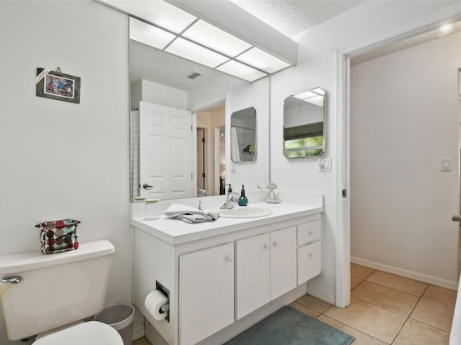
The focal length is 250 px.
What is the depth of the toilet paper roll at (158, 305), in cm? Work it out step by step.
Endpoints: (156, 289), (156, 320)
Real size ≈ 16.3 cm
Size in the image = 320 − 289 = 31 px
Depth = focal length × real size ÷ size in the image = 250 × 16.3 ÷ 31 = 131.5 cm
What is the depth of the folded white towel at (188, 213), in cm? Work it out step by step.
Endpoints: (166, 209), (215, 220)
Real size ≈ 32.8 cm
Size in the image = √((215 − 166)² + (220 − 209)²) = 50 px
Depth = focal length × real size ÷ size in the image = 250 × 32.8 ÷ 50 = 164.0 cm
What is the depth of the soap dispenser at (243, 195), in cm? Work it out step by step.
Endpoints: (243, 184), (243, 206)
Real size ≈ 19.9 cm
Size in the image = 206 − 184 = 22 px
Depth = focal length × real size ÷ size in the image = 250 × 19.9 ÷ 22 = 226.1 cm
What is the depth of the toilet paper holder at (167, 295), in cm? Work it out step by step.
Endpoints: (161, 283), (167, 321)
Real size ≈ 20.6 cm
Size in the image = √((167 − 161)² + (321 − 283)²) = 38 px
Depth = focal length × real size ÷ size in the image = 250 × 20.6 ÷ 38 = 135.5 cm
